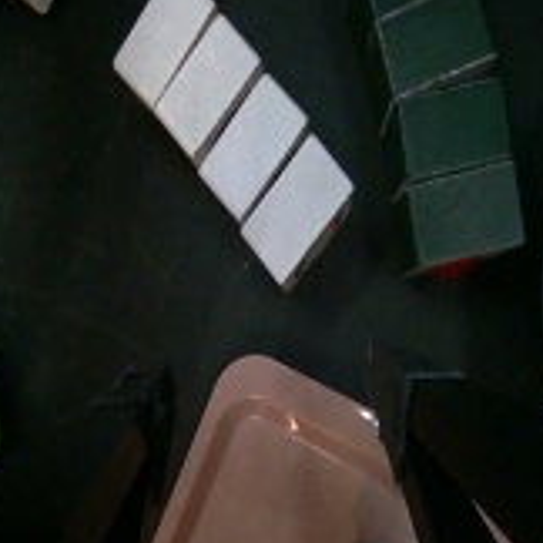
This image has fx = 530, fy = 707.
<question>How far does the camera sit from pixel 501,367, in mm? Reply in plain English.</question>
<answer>From where the picture was taken, pixel 501,367 is about 205 mm away.</answer>
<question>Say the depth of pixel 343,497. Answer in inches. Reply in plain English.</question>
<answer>Looking through the camera, pixel 343,497 is about 8 in away.</answer>
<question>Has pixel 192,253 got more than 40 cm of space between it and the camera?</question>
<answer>no</answer>
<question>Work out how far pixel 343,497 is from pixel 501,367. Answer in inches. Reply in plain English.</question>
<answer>Measured point to point, pixel 343,497 and pixel 501,367 are 3 in apart.</answer>
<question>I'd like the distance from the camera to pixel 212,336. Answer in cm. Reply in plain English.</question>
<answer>The estimated depth of pixel 212,336 from the camera is 22 cm.</answer>
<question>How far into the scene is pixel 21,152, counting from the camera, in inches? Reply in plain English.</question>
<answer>The distance from the camera to pixel 21,152 is 9 in.</answer>
